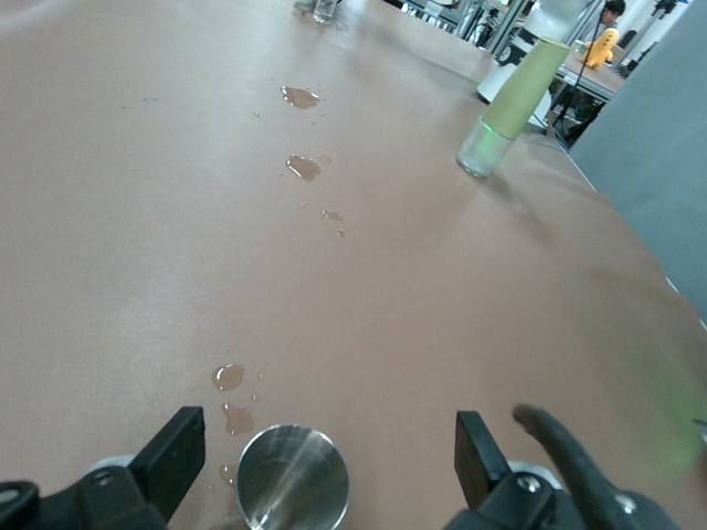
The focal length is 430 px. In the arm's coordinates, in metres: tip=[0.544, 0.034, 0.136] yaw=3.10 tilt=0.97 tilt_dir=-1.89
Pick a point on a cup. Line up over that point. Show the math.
Cup: at (293, 475)
Spot straight below the gripper: (303, 468)
Gap right in the image ≈ -0.003 m
Gap up in the image ≈ 0.000 m
Image right, in the arm's axes = (cos(yaw), sin(yaw)) = (cos(3.10), sin(3.10)) = (-0.999, 0.042)
Image up, in the arm's axes = (-sin(yaw), cos(yaw)) = (-0.042, -0.999)
Move = gap right · image right + gap up · image up = -0.003 · (-0.999, 0.042) + 0.000 · (-0.042, -0.999) = (0.003, 0.000) m
Target = tip + move = (0.544, 0.034) + (0.003, 0.000) = (0.547, 0.034) m
Distance to move = √(0.003² + 0.000²) = 0.003 m
Lined up before moving (within 0.02 m)? 0.003 < 0.02, so yes
